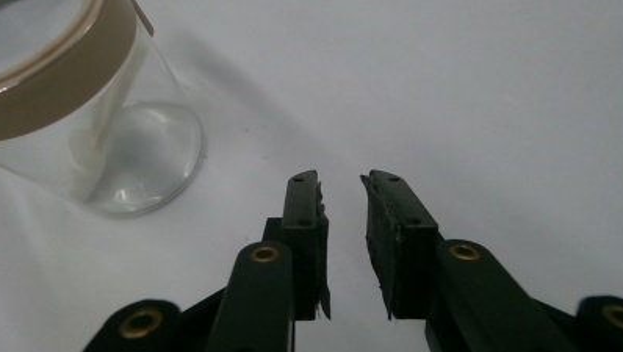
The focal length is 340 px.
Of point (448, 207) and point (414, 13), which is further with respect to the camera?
point (414, 13)

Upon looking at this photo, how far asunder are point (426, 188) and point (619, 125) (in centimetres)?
10.9

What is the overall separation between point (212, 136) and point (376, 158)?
3.65 inches

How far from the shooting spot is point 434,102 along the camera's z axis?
0.627 ft

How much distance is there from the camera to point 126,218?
0.576ft

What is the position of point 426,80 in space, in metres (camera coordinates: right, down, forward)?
(0.068, -0.056, 0.198)

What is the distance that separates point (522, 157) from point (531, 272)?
5.9cm

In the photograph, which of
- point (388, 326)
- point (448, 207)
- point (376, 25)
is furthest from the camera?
point (376, 25)

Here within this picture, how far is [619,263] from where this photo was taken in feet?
0.480

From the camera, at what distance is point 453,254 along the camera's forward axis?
7.0 cm

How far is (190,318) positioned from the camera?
0.210 feet

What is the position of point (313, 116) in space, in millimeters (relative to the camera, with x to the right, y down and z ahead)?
(1, -34, 194)

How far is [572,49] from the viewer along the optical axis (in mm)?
201

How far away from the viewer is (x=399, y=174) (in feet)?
0.569

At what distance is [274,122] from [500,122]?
123 mm

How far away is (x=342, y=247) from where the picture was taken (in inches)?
6.30

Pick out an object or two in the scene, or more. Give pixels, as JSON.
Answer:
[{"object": "jar", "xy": [83, 121]}]

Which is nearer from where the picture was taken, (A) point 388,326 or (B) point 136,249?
(A) point 388,326
